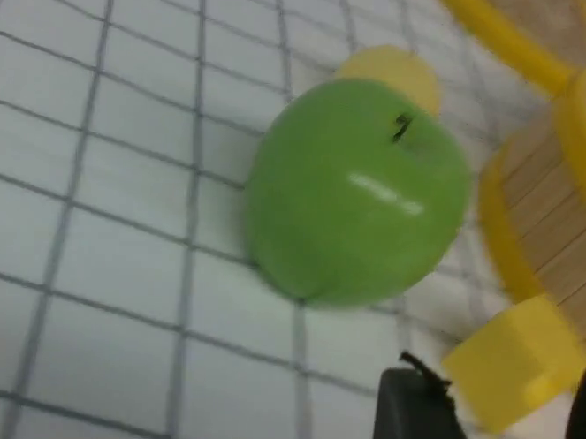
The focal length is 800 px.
Q: Between the yellow cube @ (521, 360) and the image centre, which has the smaller pixel x-coordinate, the object or the centre?
[A] the centre
[B] the object
A: [A]
Q: Is the yellow cube @ (521, 360) lost if only the left half of the frame is kept?
[A] no
[B] yes
A: [B]
